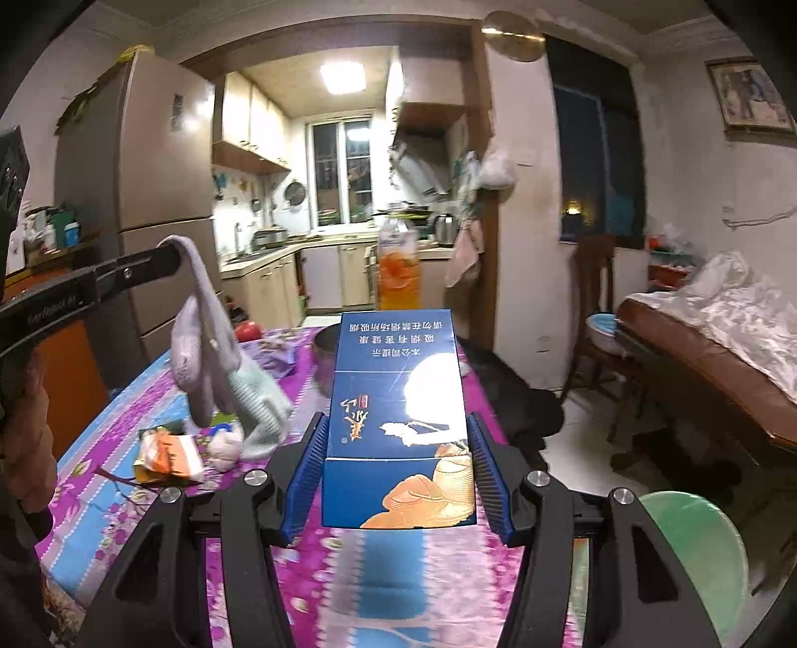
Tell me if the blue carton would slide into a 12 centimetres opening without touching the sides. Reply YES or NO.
YES

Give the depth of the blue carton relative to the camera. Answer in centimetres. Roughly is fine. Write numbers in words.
Ten centimetres

